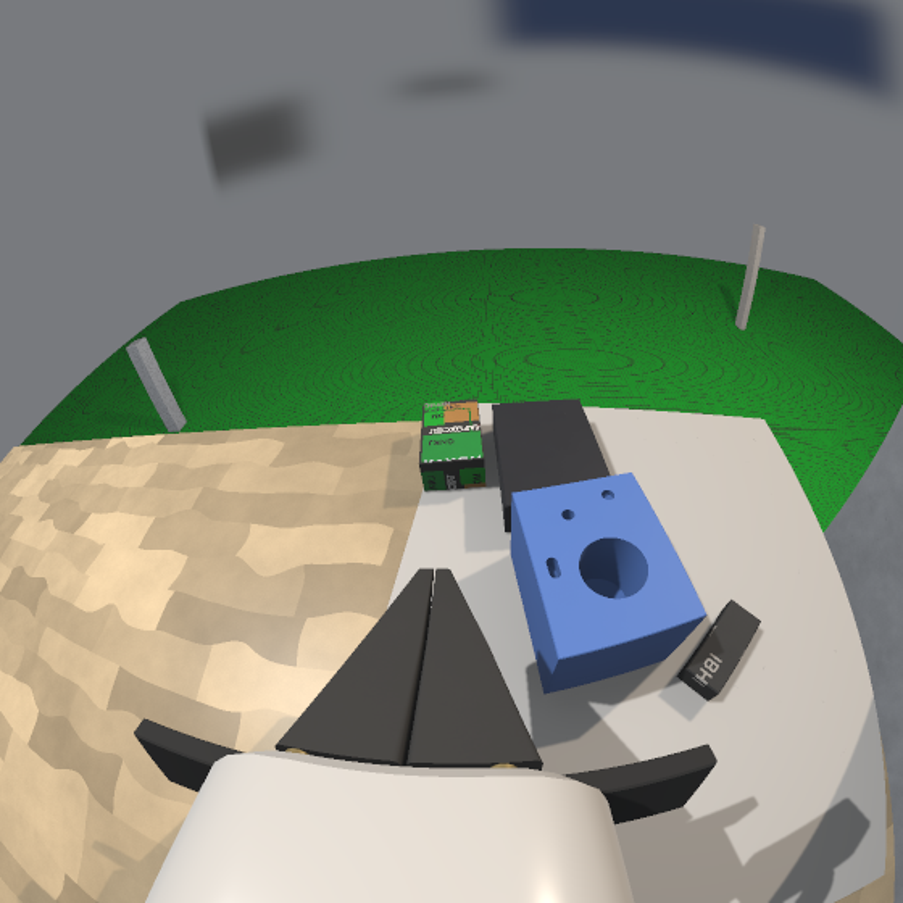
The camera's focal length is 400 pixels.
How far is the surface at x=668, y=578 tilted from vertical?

90 deg

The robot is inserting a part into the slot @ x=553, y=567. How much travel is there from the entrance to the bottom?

0.8cm

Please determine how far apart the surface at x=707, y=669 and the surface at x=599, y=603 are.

8.5cm

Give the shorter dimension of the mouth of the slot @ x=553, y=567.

0.5cm

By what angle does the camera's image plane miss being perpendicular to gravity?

49 deg

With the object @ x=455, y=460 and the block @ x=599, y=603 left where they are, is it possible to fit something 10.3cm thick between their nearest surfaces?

no

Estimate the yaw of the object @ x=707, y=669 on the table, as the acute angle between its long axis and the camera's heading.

57 deg

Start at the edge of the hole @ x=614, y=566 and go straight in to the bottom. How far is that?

3.9cm

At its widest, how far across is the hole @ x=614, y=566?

3.4cm

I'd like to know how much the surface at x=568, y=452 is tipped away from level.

0 deg

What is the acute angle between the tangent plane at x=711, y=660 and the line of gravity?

90 deg

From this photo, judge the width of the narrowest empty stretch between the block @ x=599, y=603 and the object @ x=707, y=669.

1.1cm

